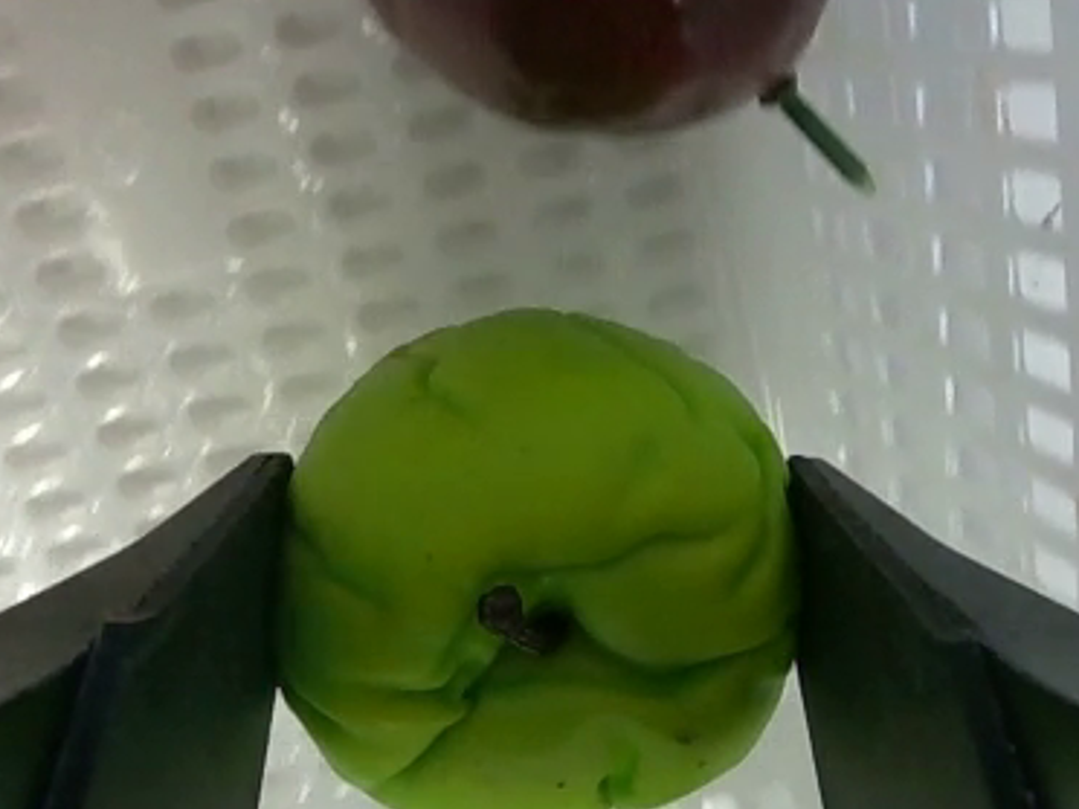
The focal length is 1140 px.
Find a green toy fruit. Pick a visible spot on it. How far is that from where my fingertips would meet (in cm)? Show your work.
Where the fingertips would meet: pixel (537, 488), depth ~ 14.9 cm
Green toy fruit: pixel (535, 561), depth ~ 11.6 cm
Ahead = object depth - fingertip depth = 11.6 - 14.9 = -3.3 cm
Right of the fingertips ~ 0.0 cm
Down from the fingertips ~ 0.3 cm
Distance = sqrt(ahead**2 + right**2 + down**2) = sqrt((-3.3)**2 + 0.0**2 + 0.3**2) = 3.3 cm
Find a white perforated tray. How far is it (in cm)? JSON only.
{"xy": [1063, 68], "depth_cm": 12.5}
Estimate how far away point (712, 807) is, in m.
0.225
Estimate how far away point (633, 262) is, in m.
0.189
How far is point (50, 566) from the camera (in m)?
0.196
